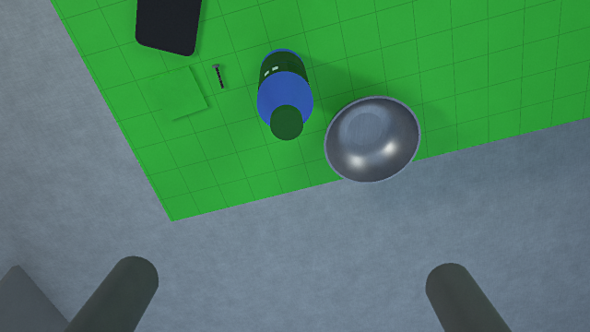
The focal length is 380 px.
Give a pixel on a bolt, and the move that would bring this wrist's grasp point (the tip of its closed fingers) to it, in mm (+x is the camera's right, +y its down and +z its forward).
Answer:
(218, 75), offset (-97, -152, 370)

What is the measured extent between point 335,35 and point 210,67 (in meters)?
0.17

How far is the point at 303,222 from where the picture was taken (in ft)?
4.75

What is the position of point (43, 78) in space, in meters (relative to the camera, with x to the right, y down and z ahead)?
(-0.753, -0.261, 1.130)

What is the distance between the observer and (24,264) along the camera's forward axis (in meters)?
1.48

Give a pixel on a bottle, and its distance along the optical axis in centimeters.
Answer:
(284, 93), 35.8 centimeters

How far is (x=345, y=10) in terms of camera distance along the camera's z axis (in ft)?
1.51

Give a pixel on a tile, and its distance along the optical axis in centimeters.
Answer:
[178, 93], 49.7 centimeters

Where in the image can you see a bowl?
(371, 139)

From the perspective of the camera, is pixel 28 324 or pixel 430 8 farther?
pixel 28 324

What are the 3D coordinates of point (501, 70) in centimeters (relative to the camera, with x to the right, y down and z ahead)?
(27.8, -12.9, 50.9)

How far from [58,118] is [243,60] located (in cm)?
98.3

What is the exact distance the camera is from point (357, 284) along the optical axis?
162.6 centimetres

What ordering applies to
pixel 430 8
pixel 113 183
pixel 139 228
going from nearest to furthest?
pixel 430 8, pixel 113 183, pixel 139 228

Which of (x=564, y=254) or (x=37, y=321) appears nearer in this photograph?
(x=37, y=321)

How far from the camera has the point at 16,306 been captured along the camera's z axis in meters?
1.42

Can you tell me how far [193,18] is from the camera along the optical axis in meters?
0.45

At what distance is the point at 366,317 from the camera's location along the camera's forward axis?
1.74 meters

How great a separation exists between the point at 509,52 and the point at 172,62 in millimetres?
440

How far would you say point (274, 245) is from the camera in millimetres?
1496

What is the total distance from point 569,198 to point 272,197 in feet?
3.75
